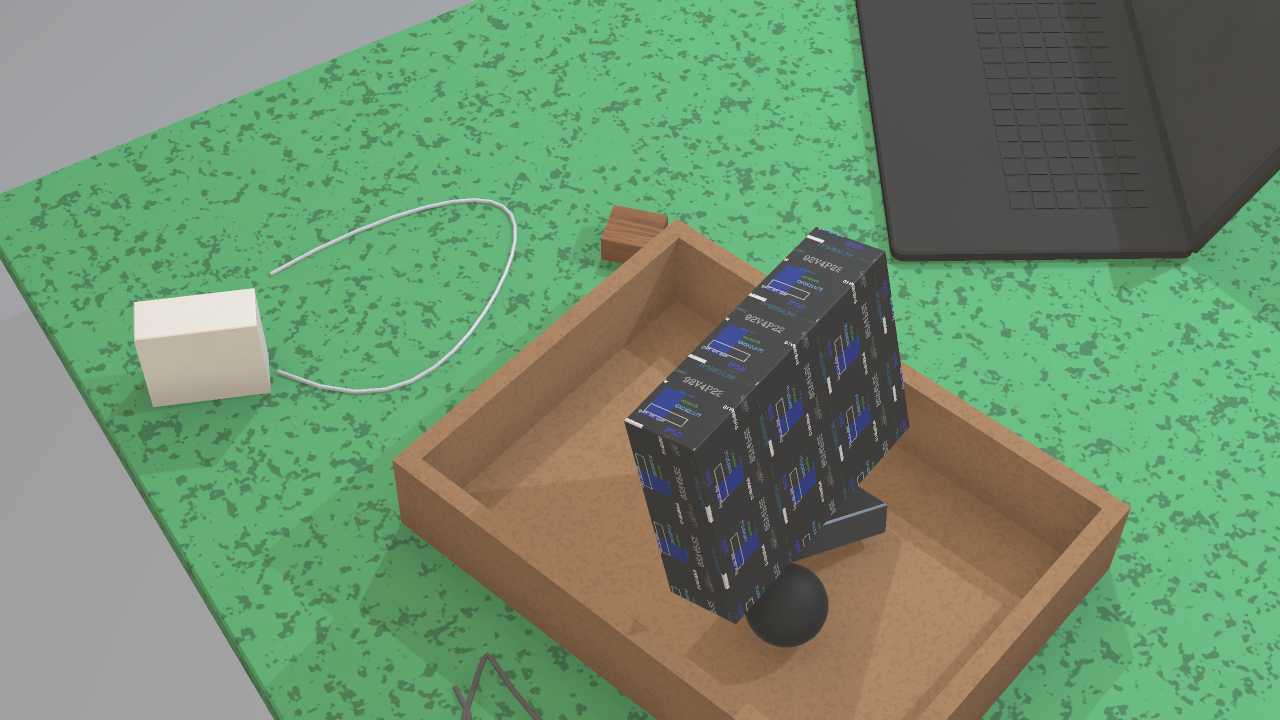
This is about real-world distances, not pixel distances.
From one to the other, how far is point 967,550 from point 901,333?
0.20 m

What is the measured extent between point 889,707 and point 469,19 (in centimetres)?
75.1

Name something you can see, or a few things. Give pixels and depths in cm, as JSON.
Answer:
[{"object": "ball", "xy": [790, 608], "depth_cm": 131.7}]

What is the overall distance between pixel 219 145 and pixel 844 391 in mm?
625

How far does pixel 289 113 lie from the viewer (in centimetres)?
168.2

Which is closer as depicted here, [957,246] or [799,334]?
[799,334]

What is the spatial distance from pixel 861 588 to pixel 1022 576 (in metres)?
0.11

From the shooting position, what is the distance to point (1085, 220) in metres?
1.60

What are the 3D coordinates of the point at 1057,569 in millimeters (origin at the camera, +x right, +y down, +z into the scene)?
(274, 137, 1314)

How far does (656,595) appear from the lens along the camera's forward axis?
1.38 metres

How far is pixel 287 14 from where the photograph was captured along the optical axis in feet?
9.50

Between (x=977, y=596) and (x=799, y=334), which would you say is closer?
(x=799, y=334)

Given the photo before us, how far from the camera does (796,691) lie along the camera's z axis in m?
1.34

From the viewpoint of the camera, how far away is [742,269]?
1.48 metres

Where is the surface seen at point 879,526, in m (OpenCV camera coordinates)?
(0.167, 0.116, 1.395)

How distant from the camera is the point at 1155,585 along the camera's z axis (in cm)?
139.5

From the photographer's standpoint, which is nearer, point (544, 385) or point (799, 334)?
point (799, 334)

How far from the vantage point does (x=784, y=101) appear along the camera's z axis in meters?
1.70
